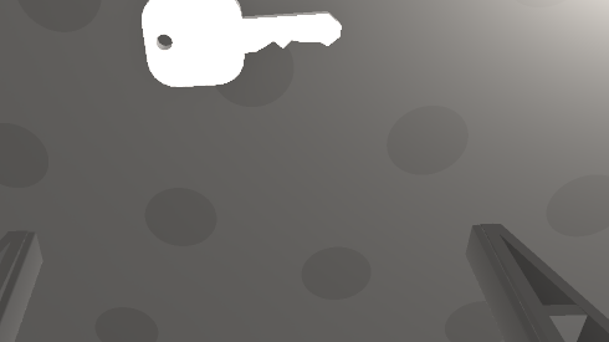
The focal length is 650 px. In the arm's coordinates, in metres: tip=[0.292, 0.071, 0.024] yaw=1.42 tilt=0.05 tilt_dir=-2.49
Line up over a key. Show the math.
Key: at (218, 34)
Where the gripper would land: (253, 72)
Gap right in the picture: about -0.009 m
Gap up in the picture: about 0.011 m
Picture right, in the arm's axes = (cos(yaw), sin(yaw)) = (cos(1.42), sin(1.42)) = (0.150, 0.989)
Picture up, in the arm's axes = (-sin(yaw), cos(yaw)) = (-0.989, 0.150)
Move = gap right * picture right + gap up * picture up = -0.009 * (0.150, 0.989) + 0.011 * (-0.989, 0.150) = (-0.012, -0.007) m
New position = tip + move = (0.292, 0.071) + (-0.012, -0.007) = (0.280, 0.064) m
Length of the move = sqrt((-0.012)^2 + (-0.007)^2) = 0.014 m
Lined up before the move (within 0.02 m)? 0.014 < 0.02, so yes
